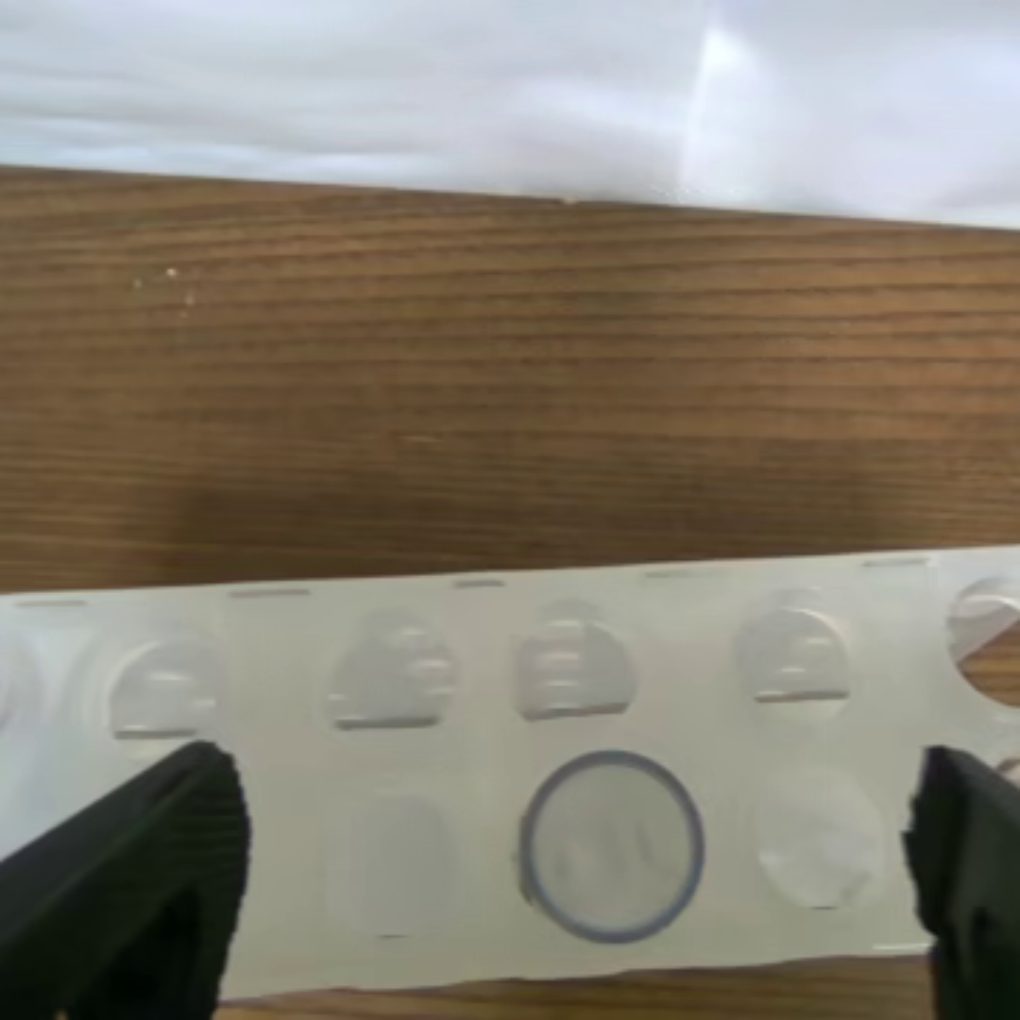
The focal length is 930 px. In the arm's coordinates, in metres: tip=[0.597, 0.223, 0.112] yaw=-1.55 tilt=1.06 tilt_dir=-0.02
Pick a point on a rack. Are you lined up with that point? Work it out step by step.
Rack: at (412, 681)
Going straight down, the gripper lands at: (580, 834)
Error right in the image ≈ -0.025 m
Error up in the image ≈ 0.019 m
Image right, in the arm's axes = (cos(yaw), sin(yaw)) = (cos(-1.55), sin(-1.55)) = (0.021, -1.000)
Image up, in the arm's axes = (-sin(yaw), cos(yaw)) = (1.000, 0.021)
Move = error right × image right + error up × image up = -0.025 × (0.021, -1.000) + 0.019 × (1.000, 0.021) = (0.018, 0.025) m
Goal = tip + move = (0.597, 0.223) + (0.018, 0.025) = (0.615, 0.248) m
Length of the move = √(0.018² + 0.025²) = 0.031 m
Lined up (within 0.02 m)? 0.031 ≥ 0.02, so no
